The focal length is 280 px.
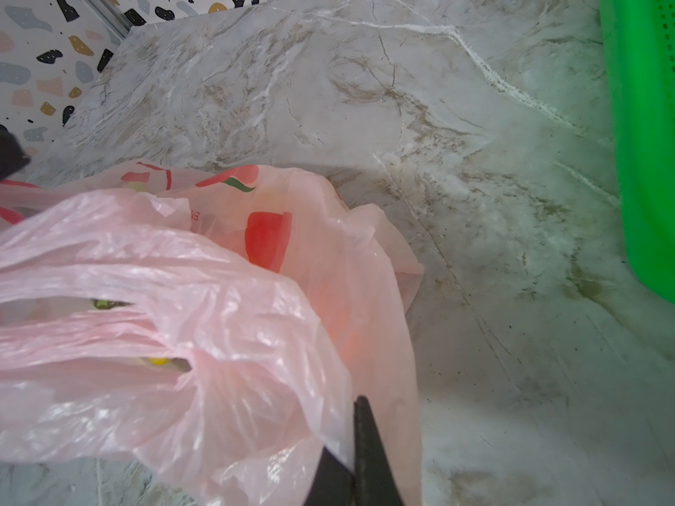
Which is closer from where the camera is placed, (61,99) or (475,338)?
(475,338)

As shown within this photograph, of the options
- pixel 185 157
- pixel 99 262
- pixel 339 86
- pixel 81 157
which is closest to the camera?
pixel 99 262

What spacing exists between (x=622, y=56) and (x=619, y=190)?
0.316ft

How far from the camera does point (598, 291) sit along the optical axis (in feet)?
0.590

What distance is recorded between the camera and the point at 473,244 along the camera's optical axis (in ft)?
0.722

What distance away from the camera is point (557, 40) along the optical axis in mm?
258

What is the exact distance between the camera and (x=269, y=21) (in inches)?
17.95

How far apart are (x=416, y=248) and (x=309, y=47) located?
32.4cm

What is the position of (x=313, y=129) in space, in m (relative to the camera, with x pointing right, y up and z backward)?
(-0.027, 0.135, -0.331)

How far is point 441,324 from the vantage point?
209mm

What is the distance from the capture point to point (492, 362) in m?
0.188

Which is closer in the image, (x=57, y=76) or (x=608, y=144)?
(x=608, y=144)

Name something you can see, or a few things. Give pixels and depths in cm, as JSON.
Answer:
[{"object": "bright green perforated basket", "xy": [656, 263], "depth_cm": 14.6}]

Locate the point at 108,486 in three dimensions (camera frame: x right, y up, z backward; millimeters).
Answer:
(-200, -192, -262)

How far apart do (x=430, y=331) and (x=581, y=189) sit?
0.503ft

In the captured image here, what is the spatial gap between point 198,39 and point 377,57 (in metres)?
0.369

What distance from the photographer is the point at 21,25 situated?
0.553m

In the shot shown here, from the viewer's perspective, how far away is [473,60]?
0.937 ft
